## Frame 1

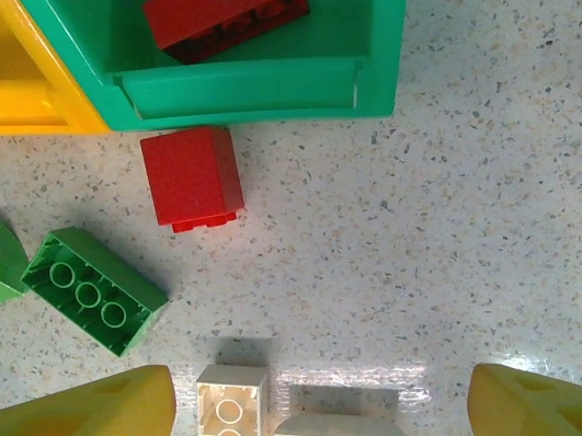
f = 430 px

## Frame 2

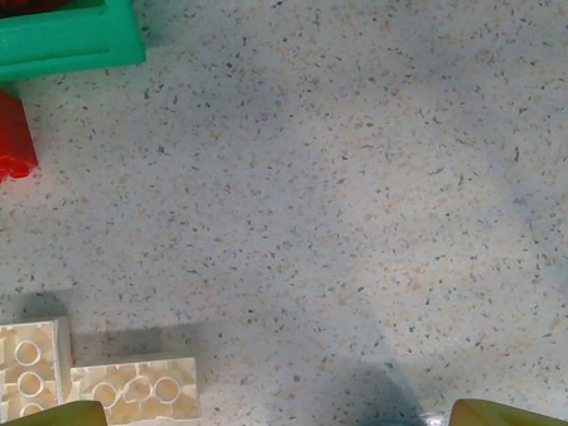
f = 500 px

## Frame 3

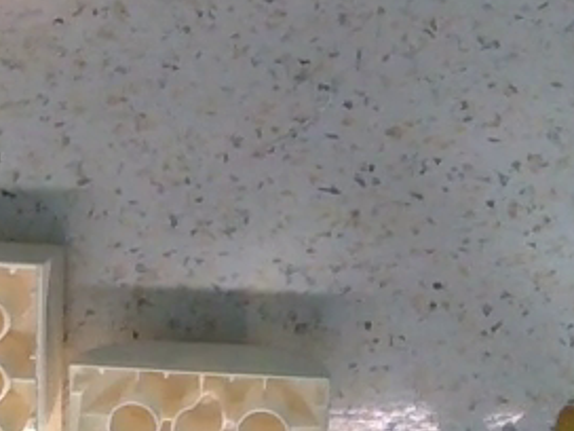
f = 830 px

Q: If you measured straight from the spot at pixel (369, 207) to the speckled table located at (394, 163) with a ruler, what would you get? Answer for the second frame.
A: 27 millimetres
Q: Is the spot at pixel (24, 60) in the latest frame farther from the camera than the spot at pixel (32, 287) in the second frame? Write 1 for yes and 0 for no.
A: 0
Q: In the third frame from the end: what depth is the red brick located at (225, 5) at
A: 172 millimetres
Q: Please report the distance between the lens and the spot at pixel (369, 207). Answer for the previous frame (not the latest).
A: 269 millimetres
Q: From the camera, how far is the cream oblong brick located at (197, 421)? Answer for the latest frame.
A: 208 millimetres
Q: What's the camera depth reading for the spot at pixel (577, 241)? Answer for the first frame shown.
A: 194 millimetres
